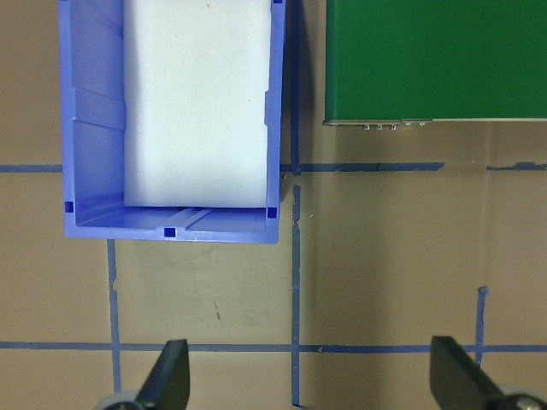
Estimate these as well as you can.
[request] How far into the scene is the surface at (481, 341), counting from the camera? No need to be exact. Tell me briefly.
[reply] That's 51 cm.
[request] distance from camera to the surface at (484, 18)? No need to be exact. Tell me briefly.
[reply] Estimated at 40 cm.
[request] Camera-to-surface at (397, 286) range? No need to be exact. Tell me briefly.
[reply] I'd say 51 cm.
